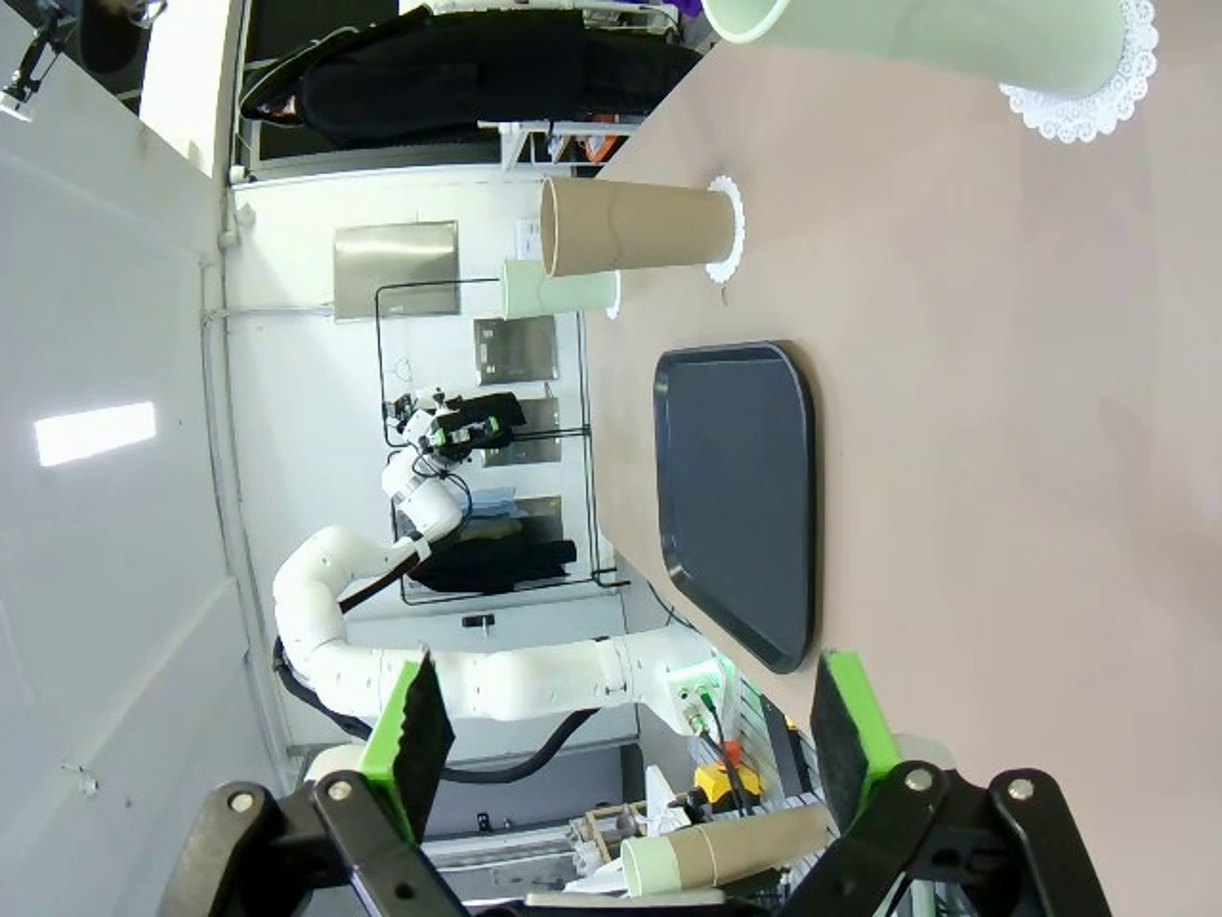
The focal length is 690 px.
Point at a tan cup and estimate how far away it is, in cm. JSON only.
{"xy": [600, 224], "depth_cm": 53.0}
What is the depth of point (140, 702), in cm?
232.8
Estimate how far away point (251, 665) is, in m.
3.853
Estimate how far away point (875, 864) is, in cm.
7.7
